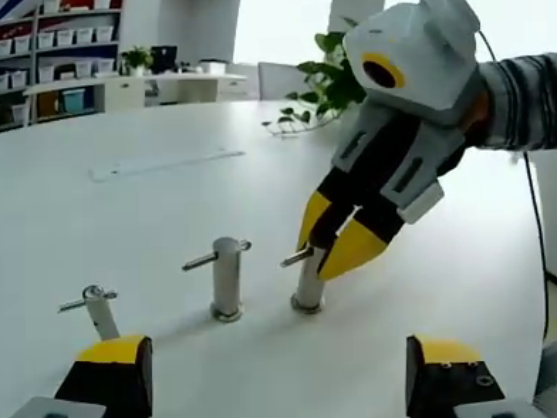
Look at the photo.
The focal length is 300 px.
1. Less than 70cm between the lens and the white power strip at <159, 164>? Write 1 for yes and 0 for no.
1
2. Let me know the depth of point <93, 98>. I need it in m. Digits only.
3.808
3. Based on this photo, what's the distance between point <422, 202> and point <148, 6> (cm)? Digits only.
588.9
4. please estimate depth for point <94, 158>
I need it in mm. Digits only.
486
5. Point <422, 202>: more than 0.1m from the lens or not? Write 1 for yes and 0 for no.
1
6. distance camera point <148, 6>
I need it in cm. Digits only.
413.2
